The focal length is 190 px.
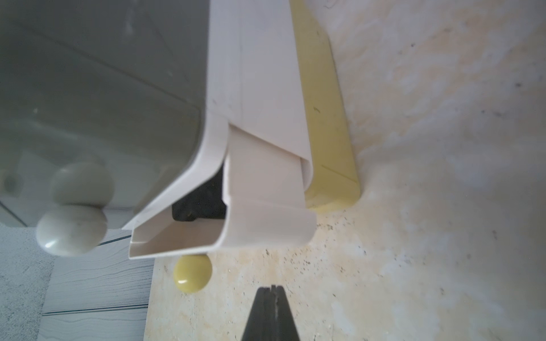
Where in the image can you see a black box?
[201,203]

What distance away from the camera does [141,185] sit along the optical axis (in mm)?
87

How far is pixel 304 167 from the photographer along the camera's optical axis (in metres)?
0.118

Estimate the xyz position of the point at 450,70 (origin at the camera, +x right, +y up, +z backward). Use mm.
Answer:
(130, 75, -137)

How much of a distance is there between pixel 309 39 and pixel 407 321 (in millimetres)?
222

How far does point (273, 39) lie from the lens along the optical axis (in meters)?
0.118

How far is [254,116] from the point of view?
8.7 cm

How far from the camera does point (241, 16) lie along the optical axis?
0.099 metres

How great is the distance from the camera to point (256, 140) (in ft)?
0.292

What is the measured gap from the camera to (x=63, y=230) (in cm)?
10.1

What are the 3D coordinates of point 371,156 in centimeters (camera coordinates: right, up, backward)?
(9.0, 2.0, -16.7)

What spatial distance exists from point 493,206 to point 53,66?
20.0cm

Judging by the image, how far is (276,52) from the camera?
4.57 inches

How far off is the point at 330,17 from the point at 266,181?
0.787ft

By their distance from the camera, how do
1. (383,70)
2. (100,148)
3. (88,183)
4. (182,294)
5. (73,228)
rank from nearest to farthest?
(100,148)
(88,183)
(73,228)
(383,70)
(182,294)

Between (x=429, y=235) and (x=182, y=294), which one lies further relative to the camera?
(x=182, y=294)

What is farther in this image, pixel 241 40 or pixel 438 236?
pixel 438 236

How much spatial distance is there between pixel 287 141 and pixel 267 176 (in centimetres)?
2.5
